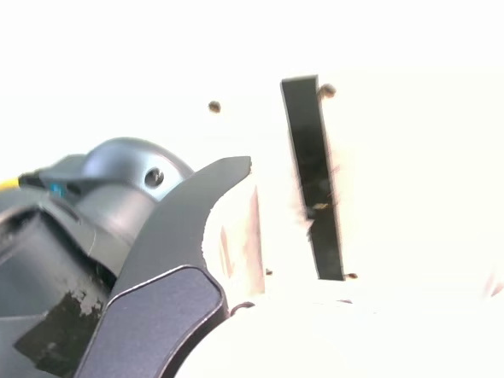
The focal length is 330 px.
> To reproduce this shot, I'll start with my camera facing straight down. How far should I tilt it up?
39 degrees
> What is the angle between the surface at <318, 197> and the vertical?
90 degrees
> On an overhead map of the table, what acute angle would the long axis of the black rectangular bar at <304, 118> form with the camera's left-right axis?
76 degrees
